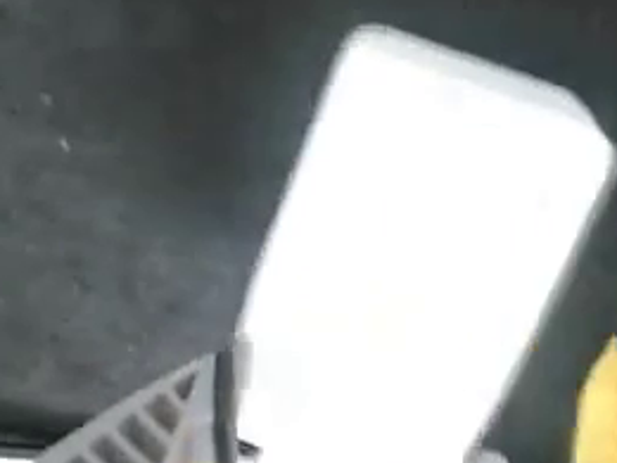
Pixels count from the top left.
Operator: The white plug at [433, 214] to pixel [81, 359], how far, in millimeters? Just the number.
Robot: 53
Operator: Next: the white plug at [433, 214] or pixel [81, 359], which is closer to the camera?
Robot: white plug at [433, 214]
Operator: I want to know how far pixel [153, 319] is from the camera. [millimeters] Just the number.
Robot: 143
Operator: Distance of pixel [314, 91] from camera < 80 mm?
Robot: No.
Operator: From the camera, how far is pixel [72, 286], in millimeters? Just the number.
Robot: 141
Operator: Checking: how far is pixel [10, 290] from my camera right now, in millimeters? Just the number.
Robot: 141
